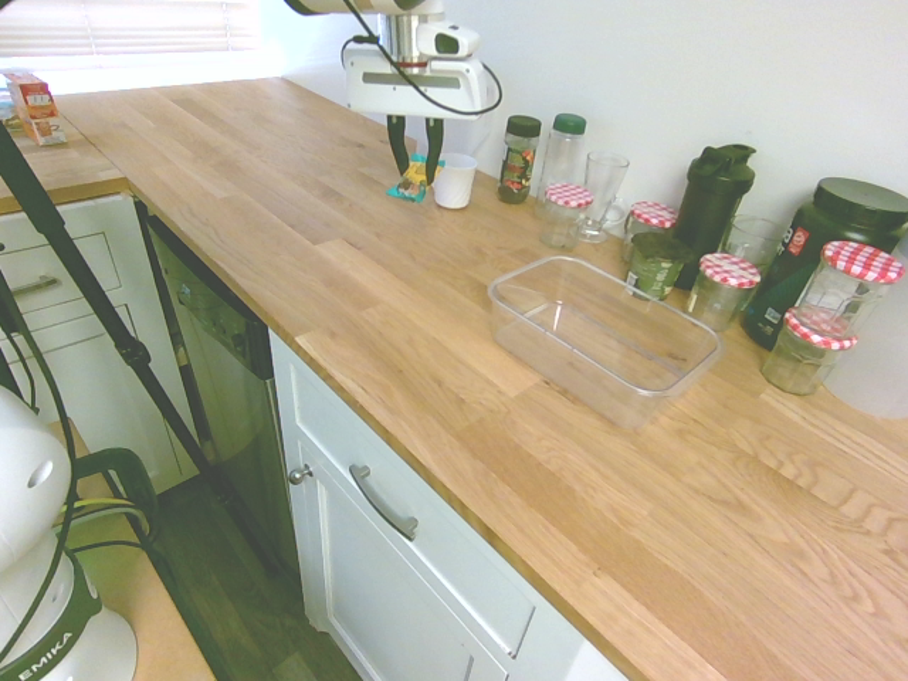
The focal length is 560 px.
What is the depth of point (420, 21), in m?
0.688
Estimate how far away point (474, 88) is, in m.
0.723
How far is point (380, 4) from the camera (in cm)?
61.5
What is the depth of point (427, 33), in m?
0.692
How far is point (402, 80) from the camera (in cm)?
75.4
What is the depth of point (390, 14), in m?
0.688
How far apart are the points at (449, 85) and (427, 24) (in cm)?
7.6
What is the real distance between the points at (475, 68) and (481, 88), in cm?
2.7
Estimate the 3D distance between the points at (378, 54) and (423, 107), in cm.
8.8
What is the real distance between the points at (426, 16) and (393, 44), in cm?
5.2
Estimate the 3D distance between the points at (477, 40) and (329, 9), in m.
0.188
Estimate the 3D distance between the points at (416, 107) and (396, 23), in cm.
10.5
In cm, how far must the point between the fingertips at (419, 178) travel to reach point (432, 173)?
3.0
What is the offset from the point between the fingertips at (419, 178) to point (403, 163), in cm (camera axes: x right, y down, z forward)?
-2.2, -1.6, -1.6
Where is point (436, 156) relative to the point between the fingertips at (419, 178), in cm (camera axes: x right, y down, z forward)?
2.6, -2.2, -3.0
